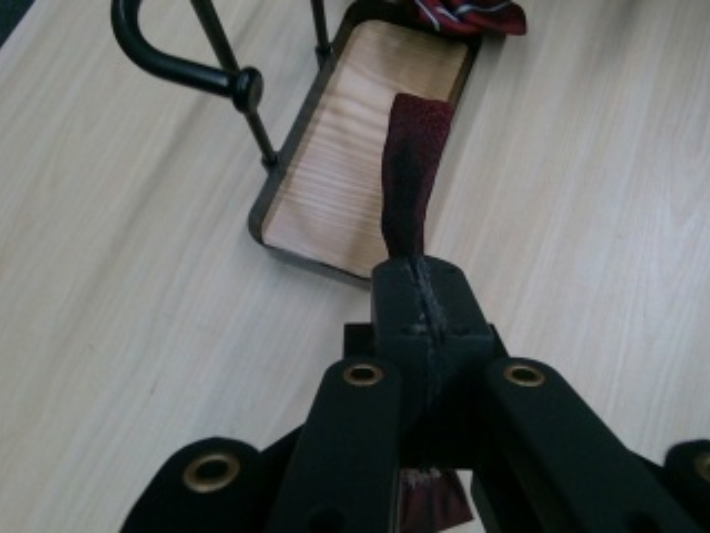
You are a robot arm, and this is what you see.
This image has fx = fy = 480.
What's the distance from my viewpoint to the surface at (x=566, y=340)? Maybe 29.0 cm.
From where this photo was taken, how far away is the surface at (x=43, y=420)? Maybe 30.7 cm.
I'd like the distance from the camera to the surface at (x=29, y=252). Close to 34.4 cm.
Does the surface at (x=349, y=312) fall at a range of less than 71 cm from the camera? yes
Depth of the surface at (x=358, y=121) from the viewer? Roughly 33.8 cm.
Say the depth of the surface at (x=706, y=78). Roughly 33.1 cm.
